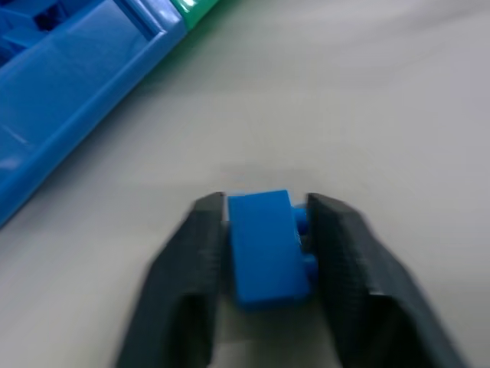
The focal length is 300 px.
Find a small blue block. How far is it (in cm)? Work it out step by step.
Location: (263, 244)
Edges: (260, 192), (274, 302)
Size in the image = sqrt((274 - 260)^2 + (302 - 192)^2) = 111 px
Real size: about 3.1 cm
Depth = focal length * real size / size in the image = 300 * 3.1 / 111 = 8.4 cm
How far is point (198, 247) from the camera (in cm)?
6.8
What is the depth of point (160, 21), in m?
0.110
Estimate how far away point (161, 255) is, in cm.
6.6
